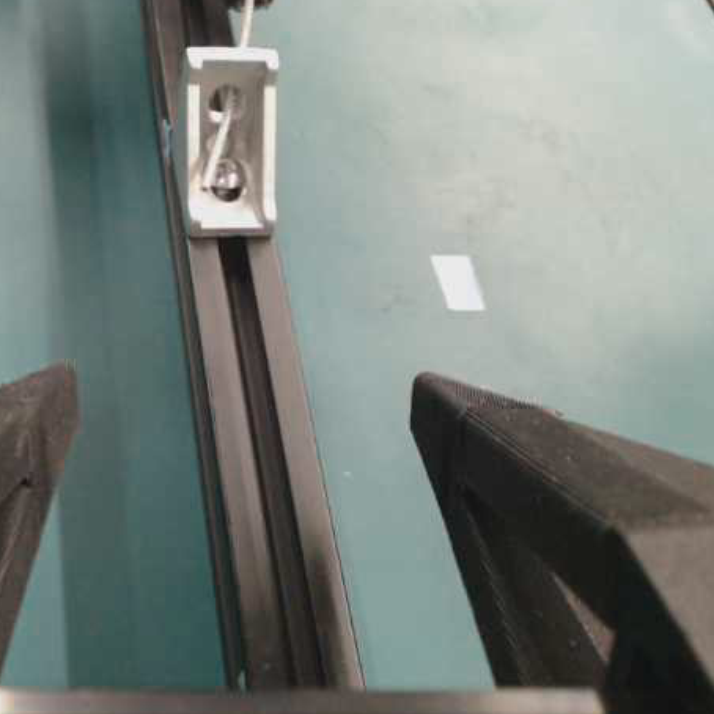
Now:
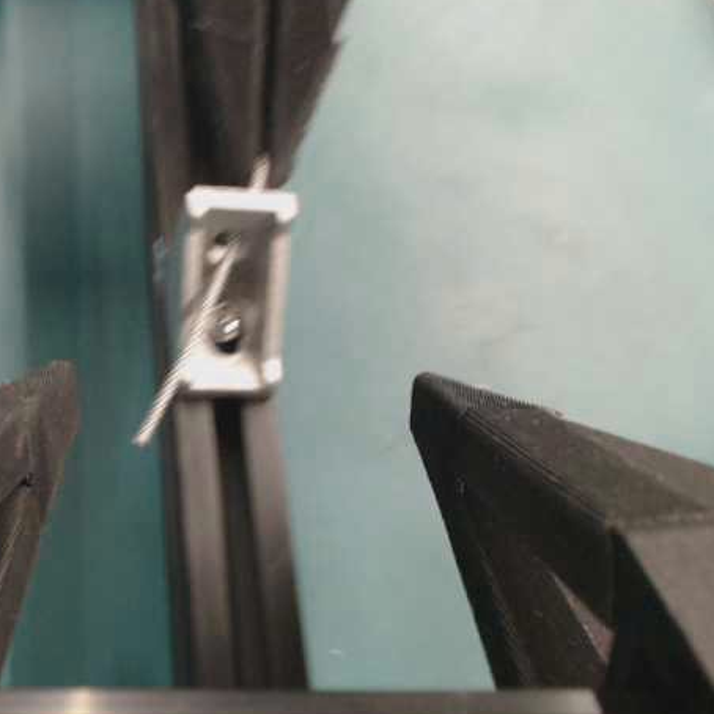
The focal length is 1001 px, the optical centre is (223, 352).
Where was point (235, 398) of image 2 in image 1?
[240, 237]
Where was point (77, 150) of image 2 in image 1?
[90, 76]
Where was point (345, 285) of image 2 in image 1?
[339, 176]
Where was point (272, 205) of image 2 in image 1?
[262, 56]
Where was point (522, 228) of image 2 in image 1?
[501, 124]
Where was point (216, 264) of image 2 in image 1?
[216, 126]
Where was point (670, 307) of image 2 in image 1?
[644, 184]
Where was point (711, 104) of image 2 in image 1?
[673, 14]
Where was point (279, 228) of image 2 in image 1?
[269, 77]
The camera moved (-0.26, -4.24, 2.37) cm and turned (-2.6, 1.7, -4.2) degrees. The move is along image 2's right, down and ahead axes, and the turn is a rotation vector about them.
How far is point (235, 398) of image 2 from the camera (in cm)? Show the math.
Same point in image 1: (240, 237)
Lens distortion: small
Corrected for the turn = (240, 237) rotated by (2.6, -1.7, 4.2) degrees = (220, 191)
Disparity in y = 191 - 398 = -207 px
Pixels from centre = 191 - 352 = -161 px
Depth = (focal length * move down - pixels from centre * move ahead) / disparity = (1001 * (-4.24) - (-161) * 2.37) / (-207) = (-4244.24 - (-381.57)) / (-207) = -3862.67 / (-207) = 18.7 cm
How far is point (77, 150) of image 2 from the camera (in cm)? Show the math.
Same point in image 1: (90, 76)
Lens distortion: small
Corrected for the turn = (90, 76) rotated by (2.6, -1.7, 4.2) degrees = (80, 15)
Disparity in y = 15 - 150 = -135 px
Pixels from centre = 15 - 352 = -337 px
Depth = (focal length * move down - pixels from centre * move ahead) / disparity = (1001 * (-4.24) - (-337) * 2.37) / (-135) = (-4244.24 - (-798.69)) / (-135) = -3445.55 / (-135) = 25.5 cm
